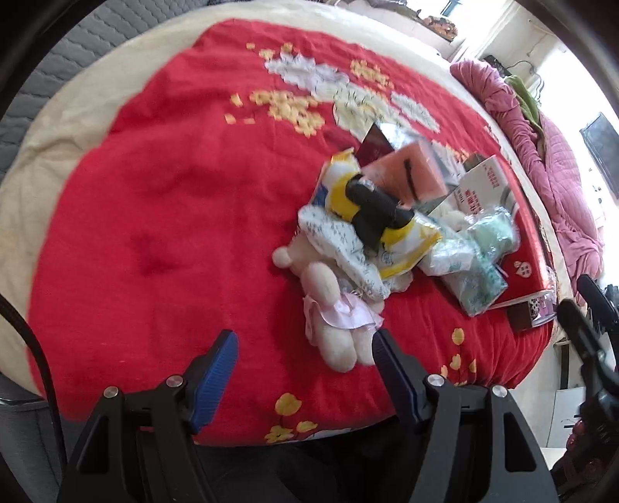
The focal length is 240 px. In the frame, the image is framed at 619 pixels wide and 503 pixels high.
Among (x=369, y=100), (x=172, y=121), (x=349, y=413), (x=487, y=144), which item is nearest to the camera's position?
(x=349, y=413)

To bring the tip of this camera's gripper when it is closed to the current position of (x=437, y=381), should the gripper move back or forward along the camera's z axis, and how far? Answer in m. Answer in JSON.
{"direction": "back", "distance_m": 0.060}

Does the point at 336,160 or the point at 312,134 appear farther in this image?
the point at 312,134

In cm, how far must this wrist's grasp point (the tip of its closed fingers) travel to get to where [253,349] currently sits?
4.1

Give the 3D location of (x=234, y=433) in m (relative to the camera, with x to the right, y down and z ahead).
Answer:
(-0.050, 0.112, 0.130)

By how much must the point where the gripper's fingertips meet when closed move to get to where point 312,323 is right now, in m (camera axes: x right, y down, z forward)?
(0.003, -0.004, 0.004)

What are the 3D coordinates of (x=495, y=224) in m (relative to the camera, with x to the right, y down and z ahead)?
(0.186, -0.045, 0.178)

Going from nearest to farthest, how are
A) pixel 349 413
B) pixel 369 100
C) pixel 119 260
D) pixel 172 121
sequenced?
pixel 119 260, pixel 349 413, pixel 172 121, pixel 369 100

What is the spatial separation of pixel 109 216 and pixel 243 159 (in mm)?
125

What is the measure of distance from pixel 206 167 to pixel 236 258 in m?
0.084

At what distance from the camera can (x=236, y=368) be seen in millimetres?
138

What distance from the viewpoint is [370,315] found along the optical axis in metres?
0.146

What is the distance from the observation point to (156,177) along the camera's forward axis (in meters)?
0.156

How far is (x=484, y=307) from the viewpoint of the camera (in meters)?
0.188

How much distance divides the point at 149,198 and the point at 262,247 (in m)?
0.102

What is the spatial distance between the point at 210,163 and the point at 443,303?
0.246 meters

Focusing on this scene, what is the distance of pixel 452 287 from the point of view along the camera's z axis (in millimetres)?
201

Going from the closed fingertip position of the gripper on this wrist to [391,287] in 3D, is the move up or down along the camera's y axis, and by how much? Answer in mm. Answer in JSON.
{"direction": "up", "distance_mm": 22}

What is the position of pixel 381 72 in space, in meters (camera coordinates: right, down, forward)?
(0.161, -0.429, 0.361)

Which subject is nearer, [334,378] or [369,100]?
[334,378]

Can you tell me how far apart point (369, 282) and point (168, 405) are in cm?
12.9

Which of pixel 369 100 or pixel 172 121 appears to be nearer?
pixel 172 121

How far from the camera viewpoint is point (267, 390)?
0.140 meters

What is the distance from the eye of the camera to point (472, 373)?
198 millimetres

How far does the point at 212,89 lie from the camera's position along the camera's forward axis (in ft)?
0.649

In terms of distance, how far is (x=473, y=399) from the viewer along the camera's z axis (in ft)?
0.206

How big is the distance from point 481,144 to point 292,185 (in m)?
0.529
